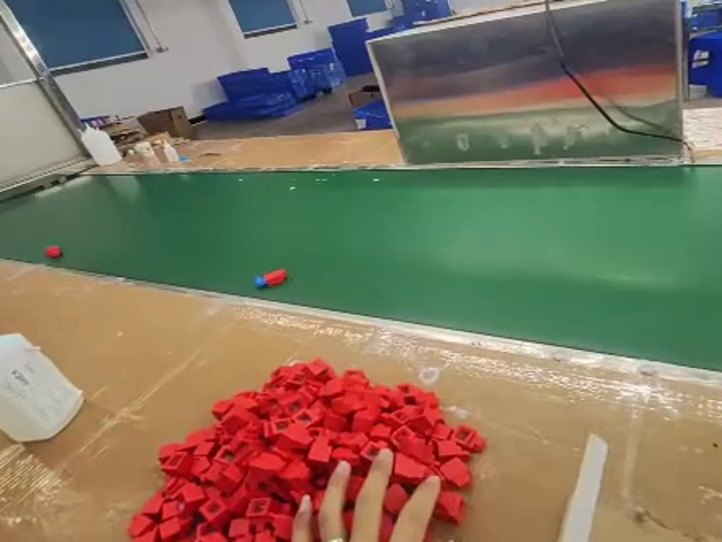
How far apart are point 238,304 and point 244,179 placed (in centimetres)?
84.3

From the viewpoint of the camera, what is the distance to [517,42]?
86.1 centimetres

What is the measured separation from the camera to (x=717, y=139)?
0.97 m

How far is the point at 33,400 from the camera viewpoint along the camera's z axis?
0.65 meters

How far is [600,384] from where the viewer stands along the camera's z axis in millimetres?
524

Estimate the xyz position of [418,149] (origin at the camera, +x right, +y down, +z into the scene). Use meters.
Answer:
(0.135, -0.379, 1.163)

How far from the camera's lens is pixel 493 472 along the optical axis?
481 millimetres

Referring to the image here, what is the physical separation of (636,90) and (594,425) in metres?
0.77

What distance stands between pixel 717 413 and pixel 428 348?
0.28m

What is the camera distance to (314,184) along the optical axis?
4.334 ft

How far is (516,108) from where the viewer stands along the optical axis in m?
0.97

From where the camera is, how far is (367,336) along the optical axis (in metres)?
0.69

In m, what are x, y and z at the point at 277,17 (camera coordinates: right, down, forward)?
(-1.295, -5.056, 7.007)

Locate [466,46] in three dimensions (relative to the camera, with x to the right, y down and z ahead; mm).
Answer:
(206, -576, 902)

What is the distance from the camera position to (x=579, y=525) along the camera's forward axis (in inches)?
16.72
